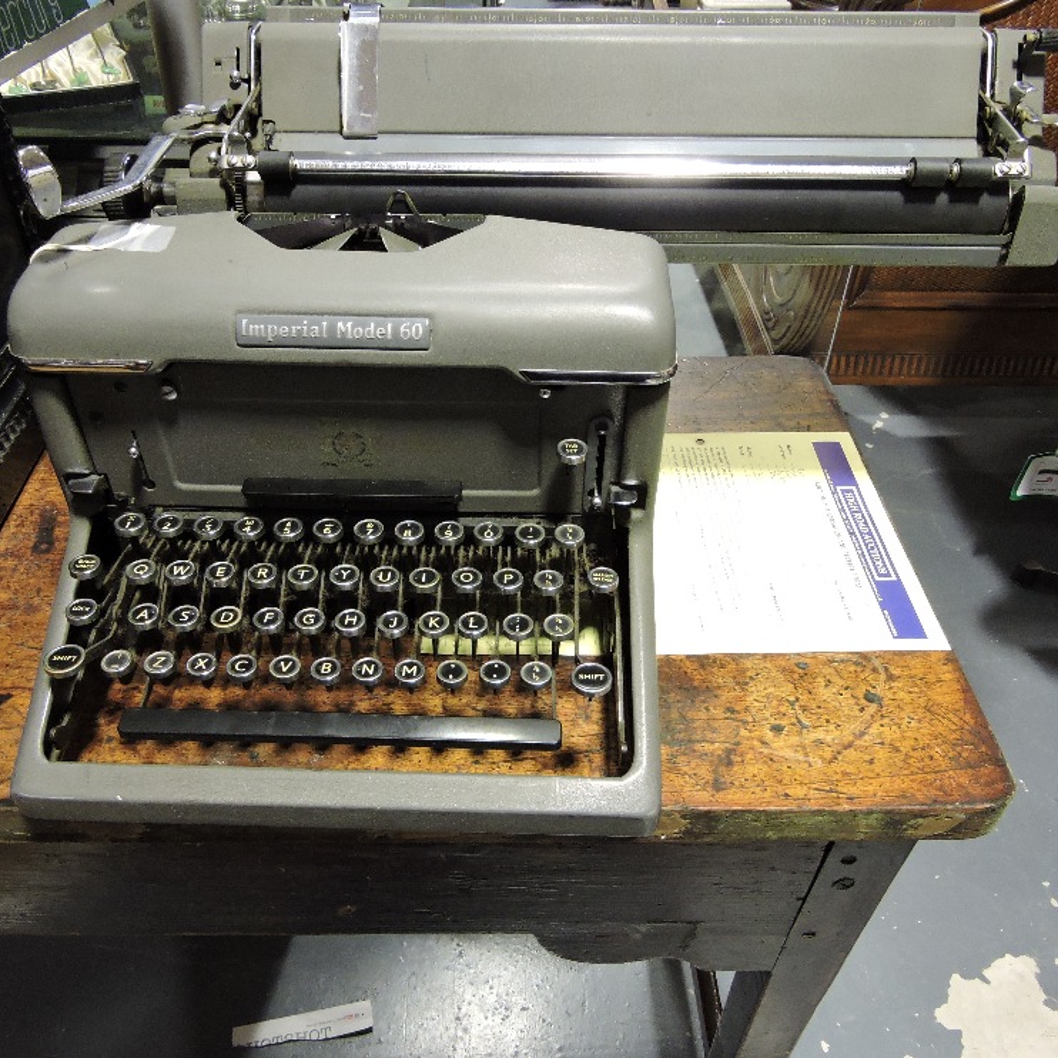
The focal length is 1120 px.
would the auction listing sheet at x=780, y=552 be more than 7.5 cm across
Yep
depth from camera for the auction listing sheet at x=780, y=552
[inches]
Somewhere near 25.3 in.
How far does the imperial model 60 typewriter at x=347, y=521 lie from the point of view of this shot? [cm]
I'd estimate 55.0 cm.
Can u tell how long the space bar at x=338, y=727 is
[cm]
Roughly 19.4 cm at its longest.
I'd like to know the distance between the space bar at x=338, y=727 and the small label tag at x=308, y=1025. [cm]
Estimated: 39.7 cm.
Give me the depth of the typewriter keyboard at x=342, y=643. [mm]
Somewhere near 562 mm.
